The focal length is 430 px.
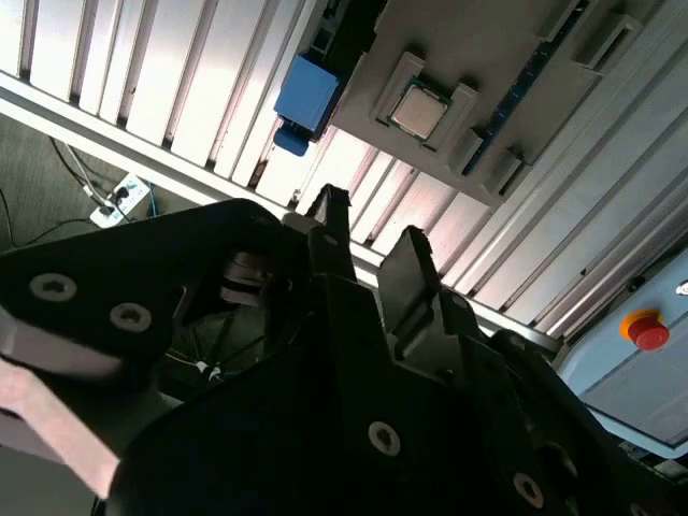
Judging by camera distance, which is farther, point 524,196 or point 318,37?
point 524,196

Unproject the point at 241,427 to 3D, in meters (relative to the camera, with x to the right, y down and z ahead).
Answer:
(-0.015, 0.026, 0.064)

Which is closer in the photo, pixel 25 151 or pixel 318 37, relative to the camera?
pixel 318 37

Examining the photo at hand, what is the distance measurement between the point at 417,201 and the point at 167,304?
0.330 m

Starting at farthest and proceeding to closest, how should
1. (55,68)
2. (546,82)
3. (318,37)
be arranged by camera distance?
(55,68) > (546,82) > (318,37)

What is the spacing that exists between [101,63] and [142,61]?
33mm

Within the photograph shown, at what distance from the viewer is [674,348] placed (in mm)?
411

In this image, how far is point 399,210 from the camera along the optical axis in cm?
39.0

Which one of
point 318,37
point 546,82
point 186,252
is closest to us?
point 186,252

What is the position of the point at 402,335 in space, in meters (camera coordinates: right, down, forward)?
(0.018, 0.024, 0.126)

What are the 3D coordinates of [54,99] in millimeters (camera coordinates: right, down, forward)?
(-239, -130, 351)

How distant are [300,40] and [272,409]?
12.25 inches

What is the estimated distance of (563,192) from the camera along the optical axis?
1.220ft

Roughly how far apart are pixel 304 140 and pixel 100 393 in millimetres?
153

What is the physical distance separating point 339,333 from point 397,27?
11.39 inches

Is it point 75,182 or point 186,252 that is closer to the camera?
point 186,252

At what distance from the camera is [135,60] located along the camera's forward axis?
33.6cm

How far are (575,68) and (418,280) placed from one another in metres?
0.277

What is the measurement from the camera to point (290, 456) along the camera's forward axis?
63 millimetres

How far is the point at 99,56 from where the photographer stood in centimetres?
33.4

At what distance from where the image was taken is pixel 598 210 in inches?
14.88

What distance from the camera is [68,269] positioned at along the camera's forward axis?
0.235 feet

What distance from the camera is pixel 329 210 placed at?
0.138m
